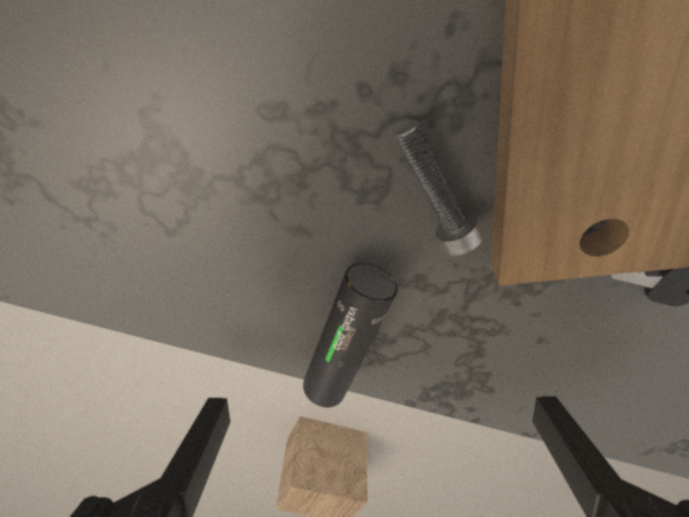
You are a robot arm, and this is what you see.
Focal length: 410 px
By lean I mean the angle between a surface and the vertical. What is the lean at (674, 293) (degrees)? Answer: 90 degrees
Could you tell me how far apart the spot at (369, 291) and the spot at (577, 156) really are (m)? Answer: 0.078 m
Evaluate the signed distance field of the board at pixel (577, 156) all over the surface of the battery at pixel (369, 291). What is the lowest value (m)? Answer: 0.037 m
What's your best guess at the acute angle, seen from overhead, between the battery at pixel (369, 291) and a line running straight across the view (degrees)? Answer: 73 degrees
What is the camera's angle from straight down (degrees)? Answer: 37 degrees
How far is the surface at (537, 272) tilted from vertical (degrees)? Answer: 90 degrees
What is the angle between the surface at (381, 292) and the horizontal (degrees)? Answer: 90 degrees
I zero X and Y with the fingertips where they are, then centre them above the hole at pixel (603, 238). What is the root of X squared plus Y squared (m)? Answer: 0.091 m
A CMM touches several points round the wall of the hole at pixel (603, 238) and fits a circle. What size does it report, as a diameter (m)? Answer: 0.015 m
